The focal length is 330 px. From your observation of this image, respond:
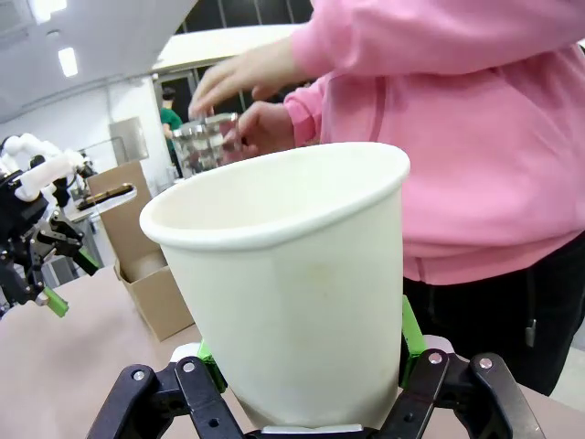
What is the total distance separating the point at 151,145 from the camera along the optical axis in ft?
18.236

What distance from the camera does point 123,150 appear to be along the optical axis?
531.9cm

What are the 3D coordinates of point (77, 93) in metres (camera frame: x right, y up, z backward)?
(-3.807, 2.349, -4.672)

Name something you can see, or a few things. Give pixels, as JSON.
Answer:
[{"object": "cup", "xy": [293, 283]}]

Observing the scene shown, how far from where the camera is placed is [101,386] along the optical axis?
1.054ft

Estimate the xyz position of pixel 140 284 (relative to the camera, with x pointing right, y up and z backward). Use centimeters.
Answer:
(-18.8, -7.1, -37.7)

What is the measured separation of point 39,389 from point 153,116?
19.818ft

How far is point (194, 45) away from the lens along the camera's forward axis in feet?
17.508

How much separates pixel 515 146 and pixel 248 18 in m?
6.801

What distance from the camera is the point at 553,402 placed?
0.591 feet

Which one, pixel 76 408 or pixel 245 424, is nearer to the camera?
pixel 245 424

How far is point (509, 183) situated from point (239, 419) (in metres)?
0.326

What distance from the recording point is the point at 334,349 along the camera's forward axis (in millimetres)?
86

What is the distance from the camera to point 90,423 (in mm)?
263

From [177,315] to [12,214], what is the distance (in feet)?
0.823

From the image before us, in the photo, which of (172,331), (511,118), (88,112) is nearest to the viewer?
(511,118)

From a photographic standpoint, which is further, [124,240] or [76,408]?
[124,240]

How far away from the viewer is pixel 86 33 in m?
2.674
